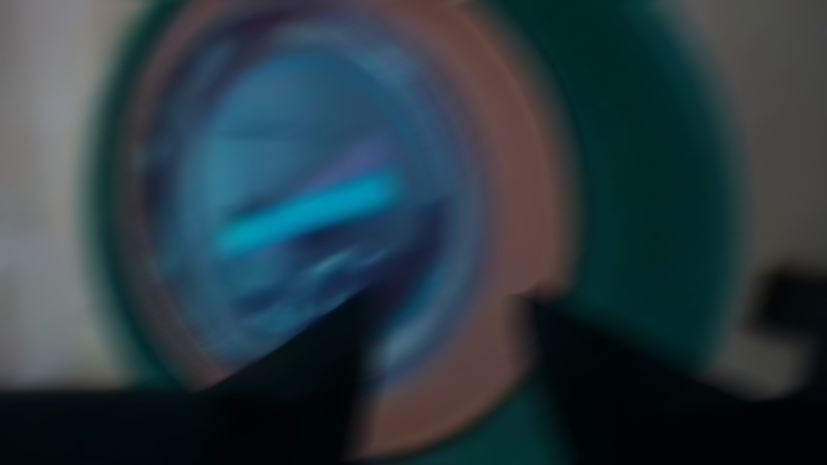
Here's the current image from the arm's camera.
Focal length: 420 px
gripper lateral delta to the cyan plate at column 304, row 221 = Left by 5.9 centimeters
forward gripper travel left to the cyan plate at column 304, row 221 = 7.5 centimeters
